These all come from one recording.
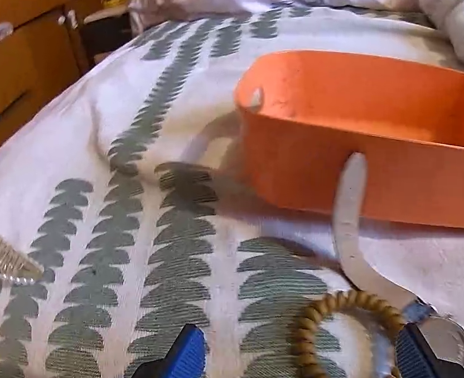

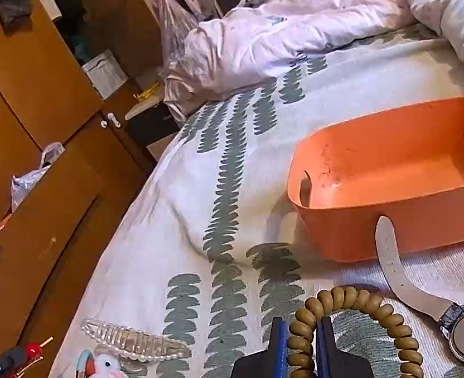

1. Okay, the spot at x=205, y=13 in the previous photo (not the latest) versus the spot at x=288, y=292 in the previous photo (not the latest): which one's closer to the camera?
the spot at x=288, y=292 in the previous photo (not the latest)
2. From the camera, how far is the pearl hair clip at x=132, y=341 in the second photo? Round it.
12 inches
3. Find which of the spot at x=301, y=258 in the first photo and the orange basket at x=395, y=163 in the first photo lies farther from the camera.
the spot at x=301, y=258 in the first photo
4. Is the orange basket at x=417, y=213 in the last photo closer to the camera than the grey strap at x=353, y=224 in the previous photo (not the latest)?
no
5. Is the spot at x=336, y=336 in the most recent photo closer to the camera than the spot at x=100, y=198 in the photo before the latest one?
yes
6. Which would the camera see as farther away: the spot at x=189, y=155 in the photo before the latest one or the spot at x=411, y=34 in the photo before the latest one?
the spot at x=411, y=34 in the photo before the latest one
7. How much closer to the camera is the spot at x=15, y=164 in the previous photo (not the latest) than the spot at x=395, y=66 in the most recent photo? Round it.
8 inches
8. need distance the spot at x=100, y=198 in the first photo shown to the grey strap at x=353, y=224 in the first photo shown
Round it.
8 inches
